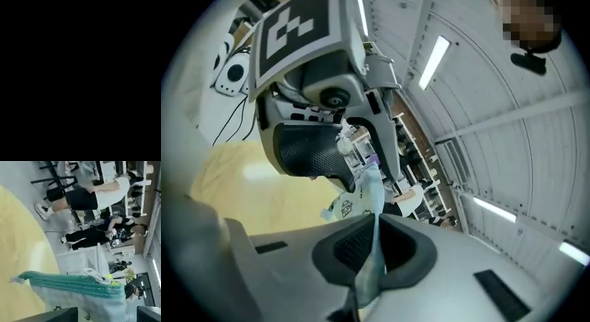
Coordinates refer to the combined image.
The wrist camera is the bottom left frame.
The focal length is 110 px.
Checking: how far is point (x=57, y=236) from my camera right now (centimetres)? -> 216.0 centimetres
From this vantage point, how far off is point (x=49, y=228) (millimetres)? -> 1955 millimetres
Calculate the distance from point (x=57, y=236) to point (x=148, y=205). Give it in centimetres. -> 305.4 centimetres
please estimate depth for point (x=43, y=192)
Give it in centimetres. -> 186.4 centimetres
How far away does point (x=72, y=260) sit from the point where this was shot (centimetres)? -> 149.1 centimetres
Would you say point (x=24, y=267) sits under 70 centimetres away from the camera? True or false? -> true
